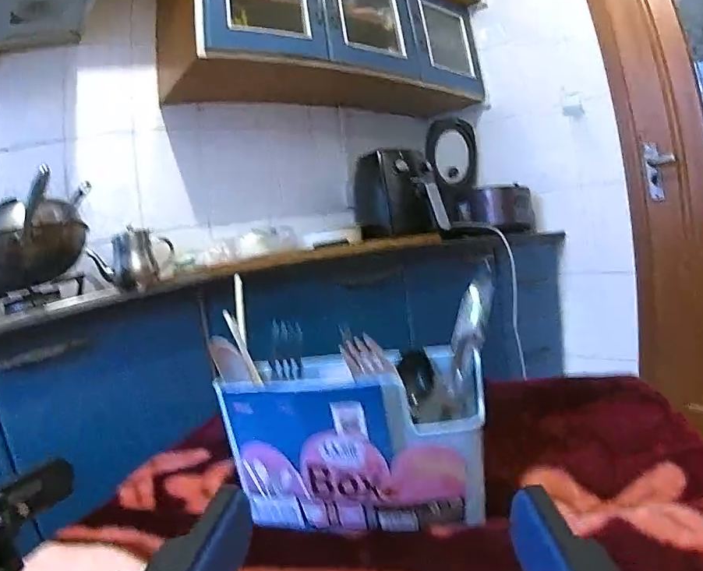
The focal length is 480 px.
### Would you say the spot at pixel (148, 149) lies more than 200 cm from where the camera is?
No

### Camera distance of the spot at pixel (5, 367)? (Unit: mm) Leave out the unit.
560

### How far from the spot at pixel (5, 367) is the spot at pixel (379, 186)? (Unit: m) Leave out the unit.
1.071

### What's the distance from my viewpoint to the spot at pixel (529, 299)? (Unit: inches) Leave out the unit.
56.5

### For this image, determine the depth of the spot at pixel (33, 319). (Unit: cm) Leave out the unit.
58.8

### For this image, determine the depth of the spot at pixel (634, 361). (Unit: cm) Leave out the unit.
138.3

